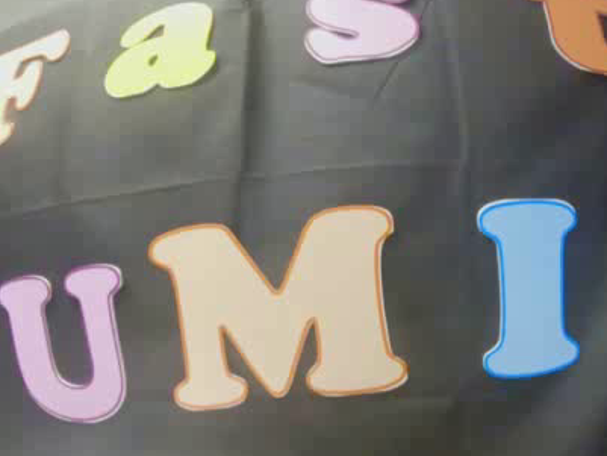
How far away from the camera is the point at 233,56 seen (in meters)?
0.730

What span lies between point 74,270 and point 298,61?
50.0 cm

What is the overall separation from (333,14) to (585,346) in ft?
2.383

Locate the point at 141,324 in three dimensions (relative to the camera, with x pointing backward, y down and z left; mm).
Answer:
(-690, 153, 248)

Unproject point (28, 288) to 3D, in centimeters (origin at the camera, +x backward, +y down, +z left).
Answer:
(-69.5, 7.9, 45.3)

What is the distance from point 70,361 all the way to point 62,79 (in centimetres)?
55.3

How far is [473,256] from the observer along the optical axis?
0.661 metres

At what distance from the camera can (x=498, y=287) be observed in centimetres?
65.3

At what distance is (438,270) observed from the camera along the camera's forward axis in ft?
2.177

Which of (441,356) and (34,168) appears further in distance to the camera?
(34,168)

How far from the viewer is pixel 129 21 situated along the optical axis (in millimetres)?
756

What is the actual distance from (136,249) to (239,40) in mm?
408

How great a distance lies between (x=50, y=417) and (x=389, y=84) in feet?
2.645

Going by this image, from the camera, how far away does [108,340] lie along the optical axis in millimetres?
691

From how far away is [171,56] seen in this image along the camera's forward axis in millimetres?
737

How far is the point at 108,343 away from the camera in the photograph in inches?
27.15

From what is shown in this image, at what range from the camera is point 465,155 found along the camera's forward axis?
679mm

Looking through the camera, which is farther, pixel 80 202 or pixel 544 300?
pixel 80 202

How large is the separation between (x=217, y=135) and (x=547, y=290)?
0.552 metres

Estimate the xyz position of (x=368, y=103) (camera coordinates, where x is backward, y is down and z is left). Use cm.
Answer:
(-70.5, -21.7, -9.0)
